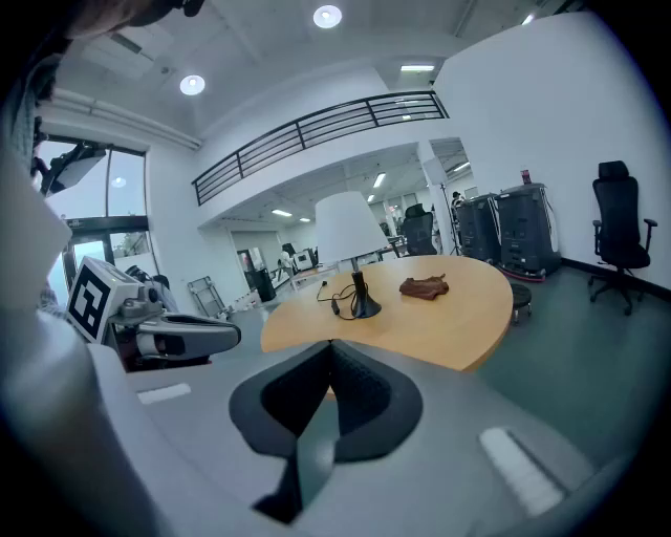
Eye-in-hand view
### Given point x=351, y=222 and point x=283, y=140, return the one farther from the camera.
point x=283, y=140

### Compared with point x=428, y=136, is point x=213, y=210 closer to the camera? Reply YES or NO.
NO

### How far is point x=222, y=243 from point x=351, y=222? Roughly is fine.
~15 ft

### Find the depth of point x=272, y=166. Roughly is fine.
~9 ft

